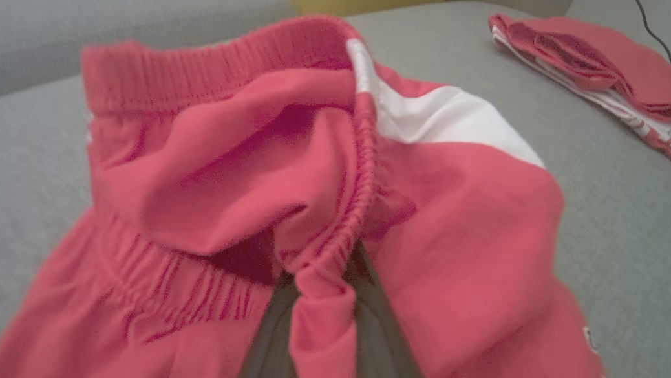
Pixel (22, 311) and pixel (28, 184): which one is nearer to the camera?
pixel (22, 311)
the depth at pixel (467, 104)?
121 mm
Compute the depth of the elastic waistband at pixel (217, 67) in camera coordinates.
104 mm
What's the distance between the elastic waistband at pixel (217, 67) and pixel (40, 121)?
143 mm
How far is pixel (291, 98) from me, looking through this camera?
94 mm
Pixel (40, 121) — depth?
170 mm
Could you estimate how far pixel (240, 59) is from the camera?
105 mm
